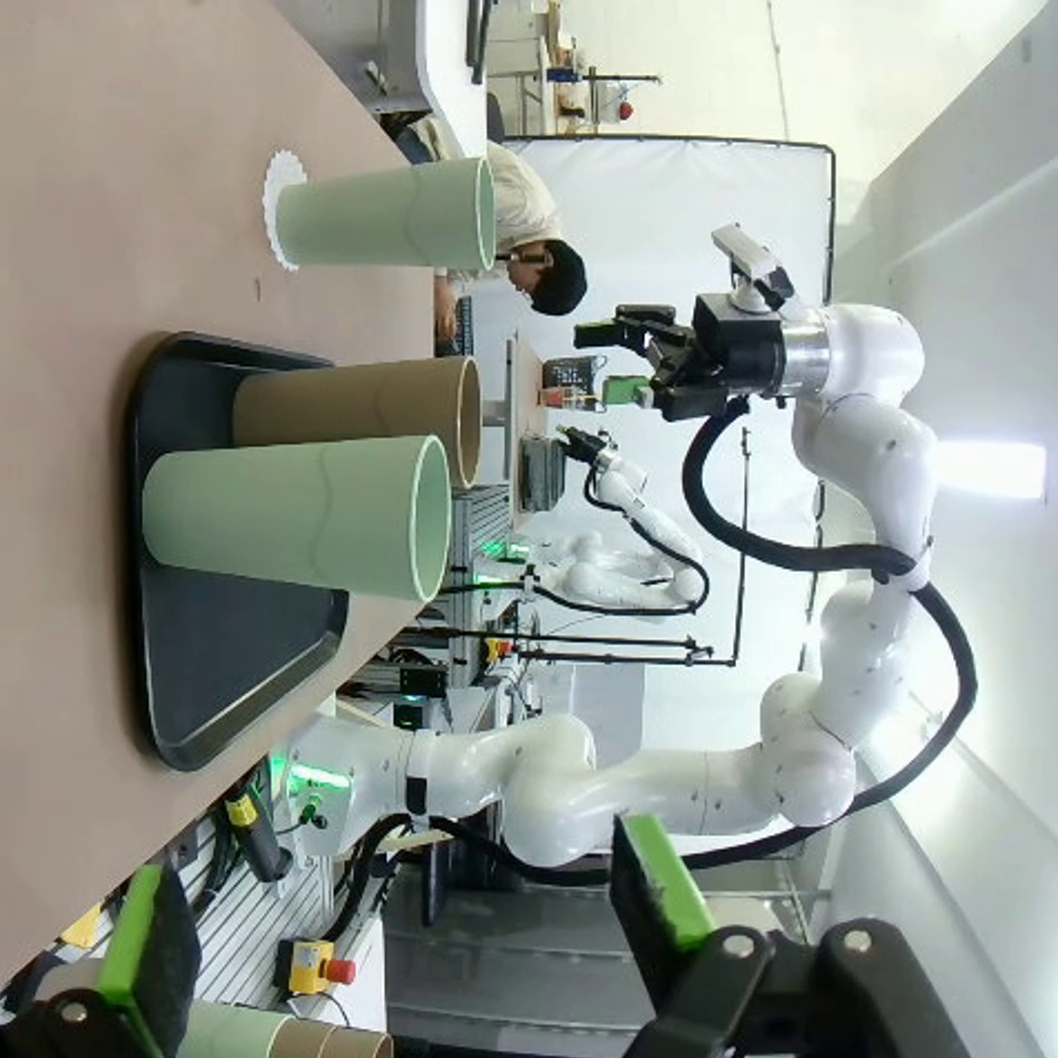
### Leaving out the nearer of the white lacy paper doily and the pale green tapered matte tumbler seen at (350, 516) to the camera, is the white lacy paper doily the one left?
yes

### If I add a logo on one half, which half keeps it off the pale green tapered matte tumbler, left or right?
right

